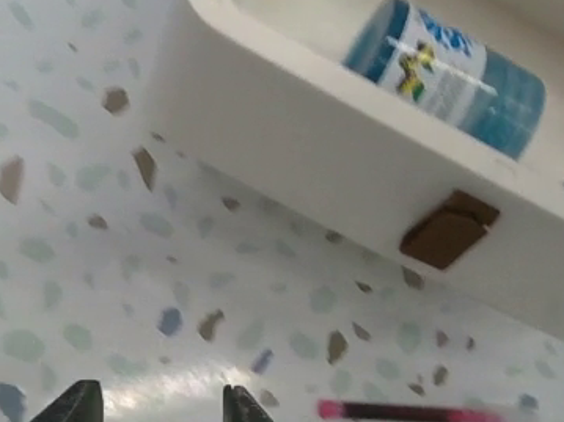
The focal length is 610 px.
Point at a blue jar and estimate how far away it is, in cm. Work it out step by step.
Location: (421, 58)
Endpoints: (364, 27), (536, 125)
Size in pixels = √((536 - 364)² + (125 - 27)²) = 198 px
Physical size ≈ 7.8 cm
Distance from the camera = focal length · physical size / size in pixels = 610 · 7.8 / 198 = 24.0 cm
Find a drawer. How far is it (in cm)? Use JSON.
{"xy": [253, 93], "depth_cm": 22.4}
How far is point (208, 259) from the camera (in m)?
0.34
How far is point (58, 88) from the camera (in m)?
0.35
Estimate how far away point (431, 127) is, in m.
0.22
